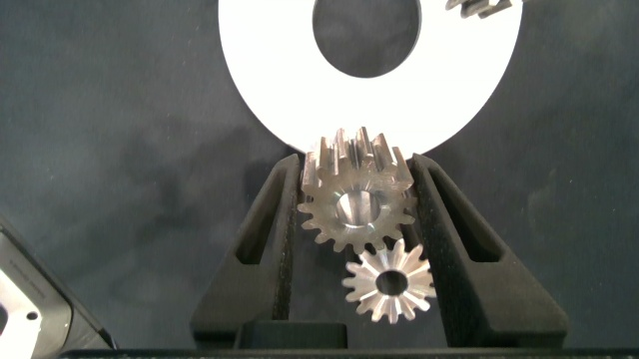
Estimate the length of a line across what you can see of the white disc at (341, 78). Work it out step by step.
Actual span: about 12.8 cm
Endpoints: (233, 78), (499, 78)
Span in the image = 499 - 233 = 266 px
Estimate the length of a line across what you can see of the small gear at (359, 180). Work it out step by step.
Actual span: about 4.1 cm
Endpoints: (352, 244), (365, 129)
Span in the image = sqrt((365 - 352)^2 + (244 - 129)^2) = 116 px
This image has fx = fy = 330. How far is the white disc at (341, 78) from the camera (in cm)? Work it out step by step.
Distance = focal length * actual span / span in the image = 330 * 12.8 / 266 = 15.9 cm
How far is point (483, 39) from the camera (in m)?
0.148
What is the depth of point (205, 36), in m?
0.160
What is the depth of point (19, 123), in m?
0.181
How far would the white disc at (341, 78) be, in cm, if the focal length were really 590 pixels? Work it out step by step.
Distance = focal length * actual span / span in the image = 590 * 12.8 / 266 = 28.4 cm
